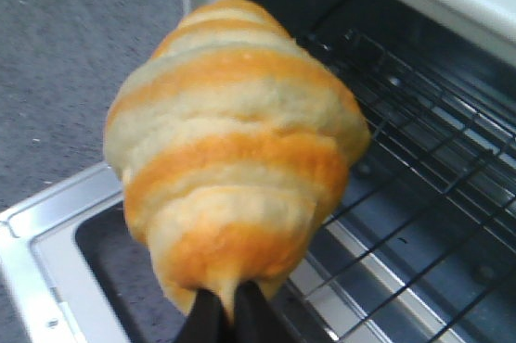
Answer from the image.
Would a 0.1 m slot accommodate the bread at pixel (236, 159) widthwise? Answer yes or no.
yes
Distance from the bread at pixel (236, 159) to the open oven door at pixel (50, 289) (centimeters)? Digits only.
18.6
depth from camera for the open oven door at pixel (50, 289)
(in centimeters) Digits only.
25.4
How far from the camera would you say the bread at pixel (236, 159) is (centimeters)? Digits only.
11.1
